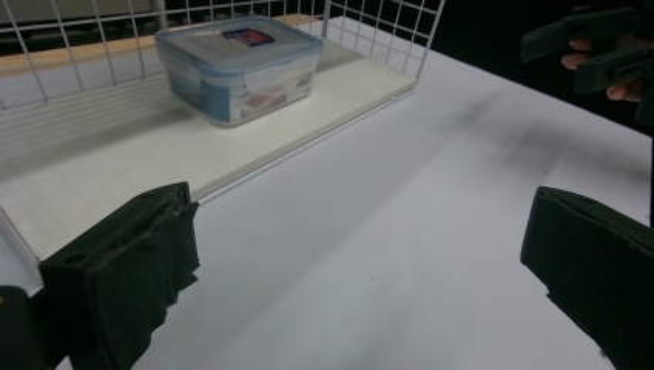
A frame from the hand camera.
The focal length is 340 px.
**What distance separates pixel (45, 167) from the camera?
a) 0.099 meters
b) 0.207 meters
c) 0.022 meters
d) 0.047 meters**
b) 0.207 meters

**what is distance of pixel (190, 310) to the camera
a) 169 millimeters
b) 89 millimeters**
a) 169 millimeters

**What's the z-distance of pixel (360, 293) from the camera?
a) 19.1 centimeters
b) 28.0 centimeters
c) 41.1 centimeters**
a) 19.1 centimeters

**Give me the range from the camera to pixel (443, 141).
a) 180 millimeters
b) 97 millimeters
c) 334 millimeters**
c) 334 millimeters

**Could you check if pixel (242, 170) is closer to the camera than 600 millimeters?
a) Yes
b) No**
a) Yes

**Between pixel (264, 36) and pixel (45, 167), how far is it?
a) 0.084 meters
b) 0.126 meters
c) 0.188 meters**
c) 0.188 meters

